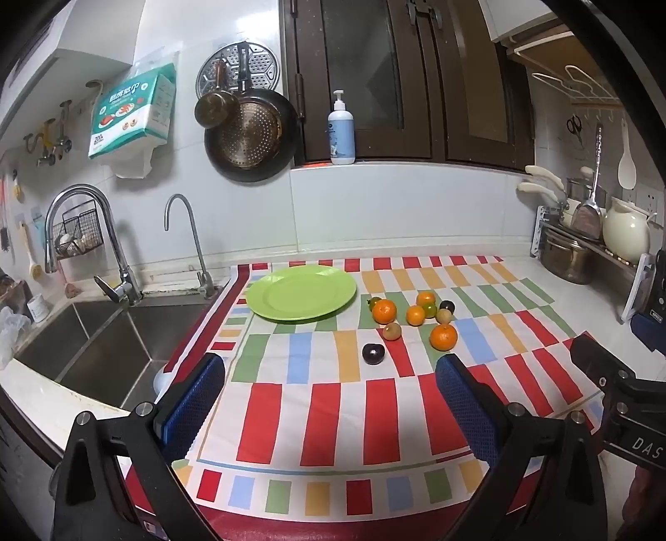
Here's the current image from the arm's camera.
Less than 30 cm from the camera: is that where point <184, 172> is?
Nope
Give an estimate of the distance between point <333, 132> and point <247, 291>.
Approximately 40.7 cm
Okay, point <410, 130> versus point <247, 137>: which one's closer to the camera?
Point <247, 137>
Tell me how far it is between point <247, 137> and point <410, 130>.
Approximately 40.7 cm
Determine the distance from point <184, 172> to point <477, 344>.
Approximately 73.0 cm
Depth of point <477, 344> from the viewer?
Approximately 33.7 cm
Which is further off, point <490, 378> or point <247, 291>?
Point <247, 291>
